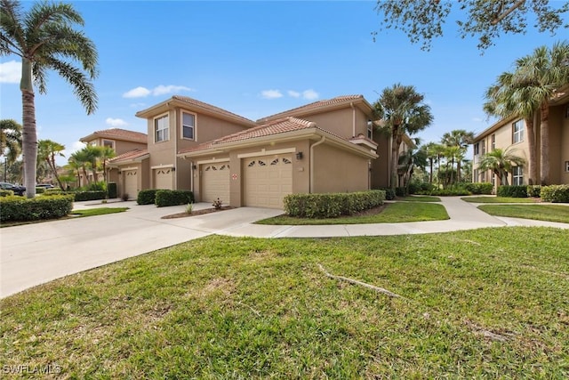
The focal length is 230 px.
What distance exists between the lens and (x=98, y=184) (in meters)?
21.5

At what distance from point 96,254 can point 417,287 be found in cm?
590

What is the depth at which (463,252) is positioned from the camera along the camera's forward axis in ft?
14.5

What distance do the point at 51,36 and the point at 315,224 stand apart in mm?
13382

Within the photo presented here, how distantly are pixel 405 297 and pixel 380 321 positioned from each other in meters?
0.66

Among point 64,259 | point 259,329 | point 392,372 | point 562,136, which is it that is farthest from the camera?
point 562,136

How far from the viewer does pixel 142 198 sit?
46.5 ft

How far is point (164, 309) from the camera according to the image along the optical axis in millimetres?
2834

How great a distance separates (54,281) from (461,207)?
1448 centimetres

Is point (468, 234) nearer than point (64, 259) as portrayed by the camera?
No

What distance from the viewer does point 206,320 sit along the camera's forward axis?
8.45 ft

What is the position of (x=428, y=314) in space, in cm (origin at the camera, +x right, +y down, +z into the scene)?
(161, 140, 262)

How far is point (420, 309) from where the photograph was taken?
271cm

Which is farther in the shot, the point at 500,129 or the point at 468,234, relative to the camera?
the point at 500,129

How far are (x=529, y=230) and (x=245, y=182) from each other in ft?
32.8

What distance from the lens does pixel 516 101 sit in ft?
46.4

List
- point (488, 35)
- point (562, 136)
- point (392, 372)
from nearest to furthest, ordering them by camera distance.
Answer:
point (392, 372), point (488, 35), point (562, 136)

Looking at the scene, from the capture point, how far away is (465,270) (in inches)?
143

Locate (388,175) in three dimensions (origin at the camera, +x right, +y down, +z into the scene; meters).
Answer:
(8.84, -1.20, 19.72)

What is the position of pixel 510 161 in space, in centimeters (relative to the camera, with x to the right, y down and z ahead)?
(1768, -222, 1820)

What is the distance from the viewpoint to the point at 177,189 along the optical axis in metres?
15.5

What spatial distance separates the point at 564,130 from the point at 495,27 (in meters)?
13.3
